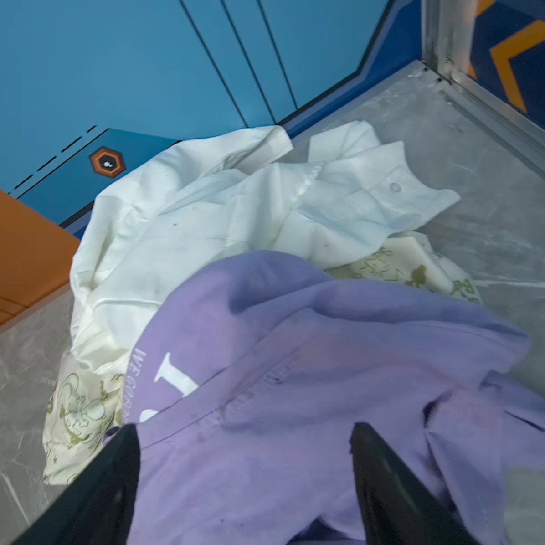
The cloth at (277, 354): left or right of the hand?
=> right
